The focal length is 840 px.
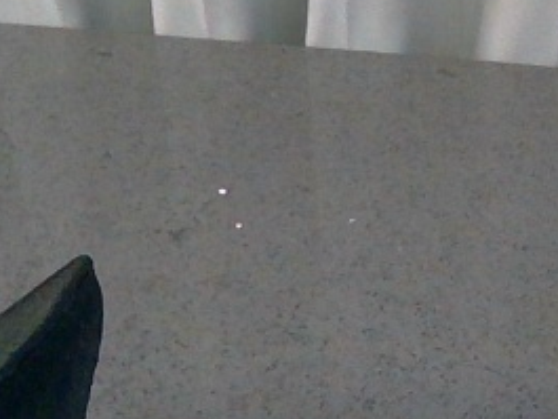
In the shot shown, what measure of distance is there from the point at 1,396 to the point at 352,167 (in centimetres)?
48.6

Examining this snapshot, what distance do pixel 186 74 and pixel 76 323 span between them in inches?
23.13

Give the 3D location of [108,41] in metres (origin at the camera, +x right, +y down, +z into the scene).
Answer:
(-0.144, -0.144, 0.721)

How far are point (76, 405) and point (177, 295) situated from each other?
37.5 centimetres

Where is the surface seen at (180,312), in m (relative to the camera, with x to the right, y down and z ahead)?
(-0.051, 0.053, 0.461)

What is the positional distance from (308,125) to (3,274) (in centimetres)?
22.7

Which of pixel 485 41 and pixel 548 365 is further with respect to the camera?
pixel 485 41

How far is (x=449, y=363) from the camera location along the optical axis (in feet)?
1.387

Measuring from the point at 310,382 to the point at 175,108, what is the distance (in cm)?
27.6

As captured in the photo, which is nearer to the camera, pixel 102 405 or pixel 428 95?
pixel 102 405

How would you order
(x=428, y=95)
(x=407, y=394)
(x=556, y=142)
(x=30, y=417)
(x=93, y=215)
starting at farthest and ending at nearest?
(x=428, y=95), (x=556, y=142), (x=93, y=215), (x=407, y=394), (x=30, y=417)

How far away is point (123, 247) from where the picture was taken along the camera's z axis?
50.5 cm

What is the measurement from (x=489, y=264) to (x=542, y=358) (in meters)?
0.072

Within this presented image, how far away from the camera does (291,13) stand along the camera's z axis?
717mm

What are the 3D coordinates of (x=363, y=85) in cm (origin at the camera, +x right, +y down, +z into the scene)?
(6.6, -9.7, 64.8)

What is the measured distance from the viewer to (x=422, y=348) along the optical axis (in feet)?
1.420

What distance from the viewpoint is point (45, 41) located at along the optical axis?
0.724m

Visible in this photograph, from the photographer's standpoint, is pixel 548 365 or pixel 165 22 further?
pixel 165 22

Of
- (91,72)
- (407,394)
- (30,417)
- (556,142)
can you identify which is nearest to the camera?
(30,417)

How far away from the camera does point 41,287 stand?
0.096 m

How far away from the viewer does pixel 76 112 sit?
0.629m

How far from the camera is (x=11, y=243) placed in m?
0.513

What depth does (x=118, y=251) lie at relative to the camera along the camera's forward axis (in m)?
0.502
